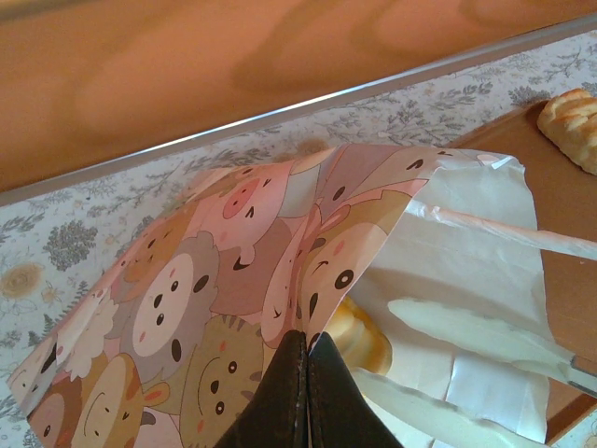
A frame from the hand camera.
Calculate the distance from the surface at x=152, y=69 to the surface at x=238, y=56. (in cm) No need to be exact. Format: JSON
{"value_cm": 10}
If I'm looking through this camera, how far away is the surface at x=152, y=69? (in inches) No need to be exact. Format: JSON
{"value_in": 16}
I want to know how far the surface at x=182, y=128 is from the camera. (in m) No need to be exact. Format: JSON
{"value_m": 0.50}
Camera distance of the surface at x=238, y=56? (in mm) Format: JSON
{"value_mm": 442}
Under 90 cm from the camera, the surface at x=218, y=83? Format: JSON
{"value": true}
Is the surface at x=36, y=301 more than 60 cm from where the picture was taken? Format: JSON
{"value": false}
